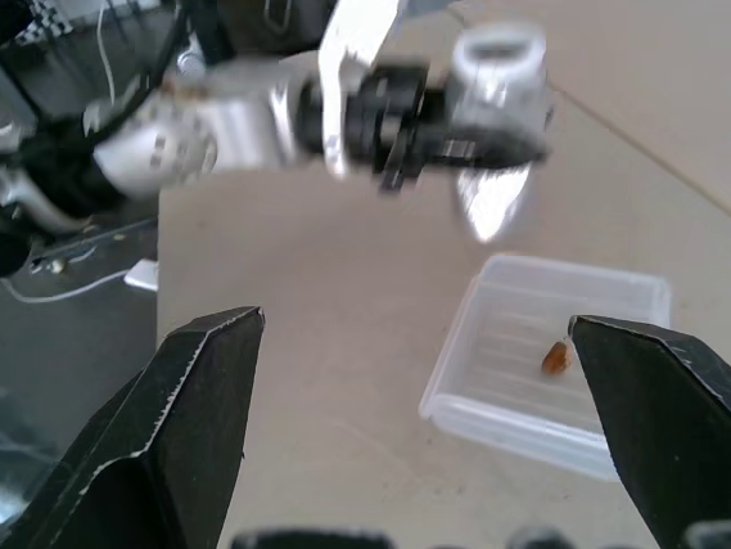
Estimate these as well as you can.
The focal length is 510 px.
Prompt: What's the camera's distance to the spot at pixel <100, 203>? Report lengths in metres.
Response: 0.311

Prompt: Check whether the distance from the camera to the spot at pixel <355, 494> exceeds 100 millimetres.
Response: yes

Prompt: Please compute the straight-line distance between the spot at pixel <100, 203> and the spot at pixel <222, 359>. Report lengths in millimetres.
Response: 275

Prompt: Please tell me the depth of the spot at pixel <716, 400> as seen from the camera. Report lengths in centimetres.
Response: 6.4

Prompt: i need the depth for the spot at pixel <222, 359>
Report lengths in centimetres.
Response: 8.1

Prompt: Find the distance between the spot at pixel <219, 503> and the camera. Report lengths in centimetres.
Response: 7.7

